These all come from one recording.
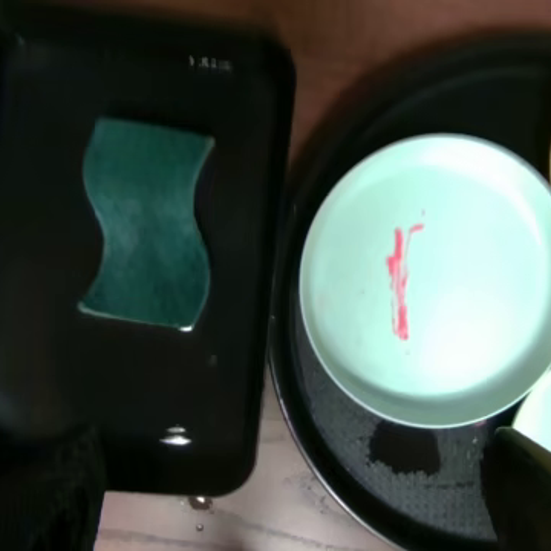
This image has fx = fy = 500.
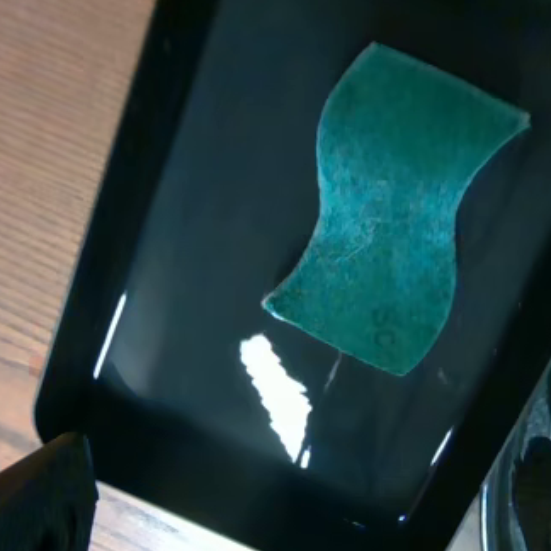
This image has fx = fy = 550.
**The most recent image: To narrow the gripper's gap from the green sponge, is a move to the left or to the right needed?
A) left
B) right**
B) right

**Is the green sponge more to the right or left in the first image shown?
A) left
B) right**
A) left

